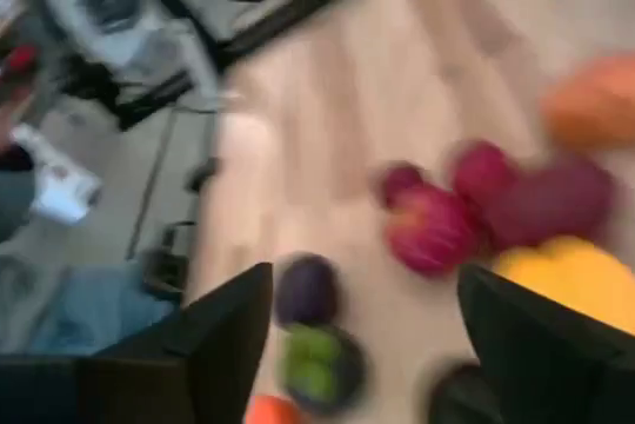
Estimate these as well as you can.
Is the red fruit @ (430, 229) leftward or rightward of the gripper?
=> right
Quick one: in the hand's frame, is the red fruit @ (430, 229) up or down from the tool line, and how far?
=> 4.0cm down
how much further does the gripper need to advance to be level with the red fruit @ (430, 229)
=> 13.3cm
